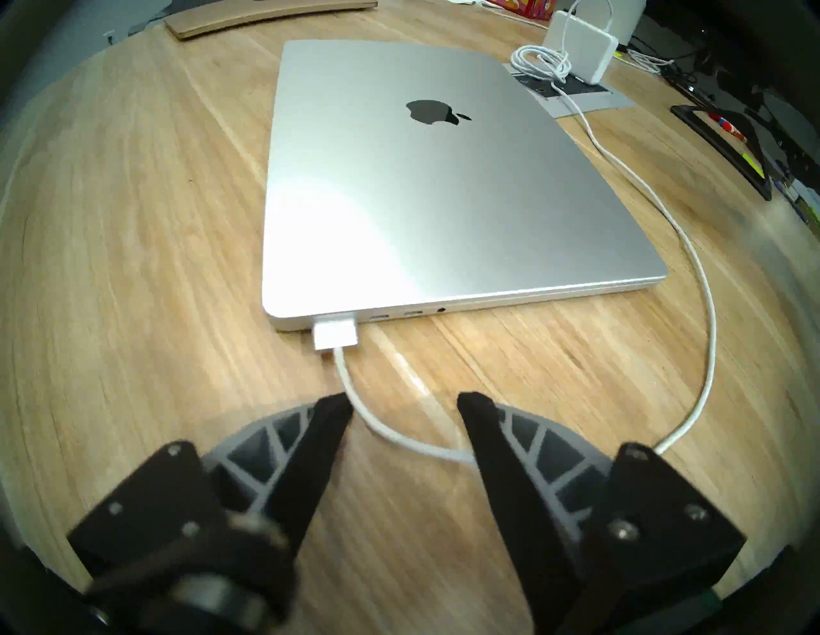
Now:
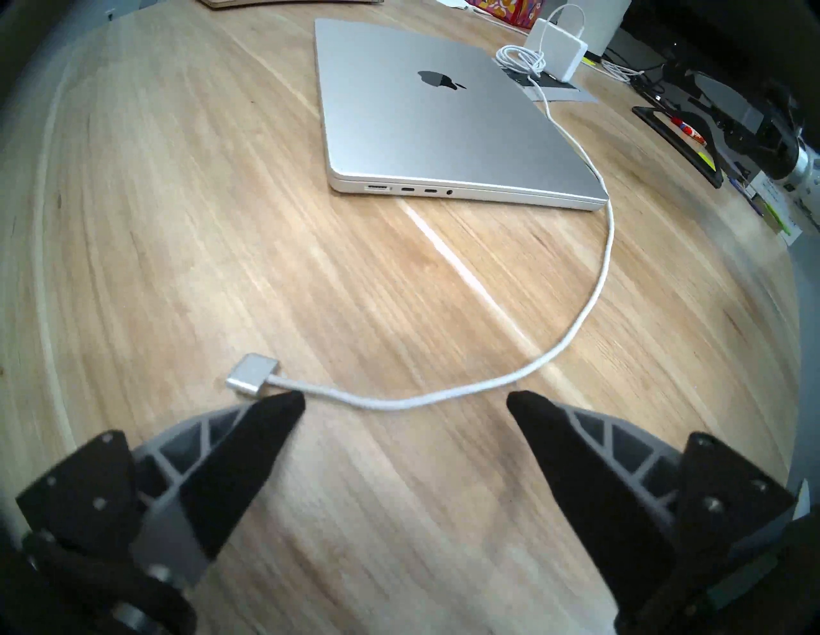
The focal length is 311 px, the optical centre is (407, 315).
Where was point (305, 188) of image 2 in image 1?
[241, 323]
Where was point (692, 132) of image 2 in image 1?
[731, 128]
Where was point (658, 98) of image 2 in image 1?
[691, 89]
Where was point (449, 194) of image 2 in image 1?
[441, 311]
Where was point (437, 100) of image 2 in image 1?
[430, 145]
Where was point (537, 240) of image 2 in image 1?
[570, 359]
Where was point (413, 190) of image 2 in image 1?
[388, 316]
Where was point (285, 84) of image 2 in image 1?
[237, 146]
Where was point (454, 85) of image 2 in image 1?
[455, 117]
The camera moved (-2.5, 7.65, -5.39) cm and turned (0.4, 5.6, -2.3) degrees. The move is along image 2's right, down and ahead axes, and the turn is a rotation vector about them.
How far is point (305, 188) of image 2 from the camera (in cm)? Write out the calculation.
Match in image 1: (241, 323)
Lens distortion: small
Without the rotation = (241, 323) rotated by (-0.4, -5.6, 2.3) degrees = (199, 318)
Parallax in y = 318 - 188 = 130 px
Pixels from centre = 318 - 315 = 3 px
Depth = (focal length × move down - pixels from centre × move ahead) / parallax = (311 × 7.65 - 3 × (-5.39)) / 130 = (2379.15 - (-16.17)) / 130 = 2395.32 / 130 = 18.4 cm
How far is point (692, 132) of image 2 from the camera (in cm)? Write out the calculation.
Match in image 1: (731, 128)
Lens distortion: too large to triangulate
Depth ≈ 62.7 cm
